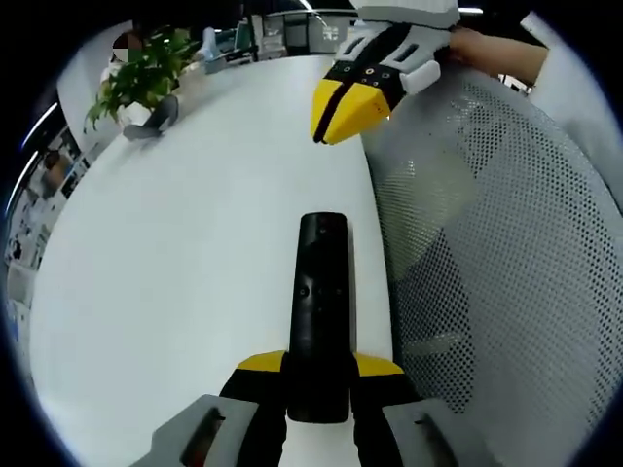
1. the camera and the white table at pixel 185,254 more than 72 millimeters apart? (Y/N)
Y.
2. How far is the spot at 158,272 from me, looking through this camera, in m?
0.153
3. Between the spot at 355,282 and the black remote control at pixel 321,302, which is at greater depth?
spot at 355,282
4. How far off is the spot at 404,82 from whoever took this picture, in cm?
8.4
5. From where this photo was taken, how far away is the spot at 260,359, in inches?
3.5
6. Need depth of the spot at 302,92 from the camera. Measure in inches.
14.3
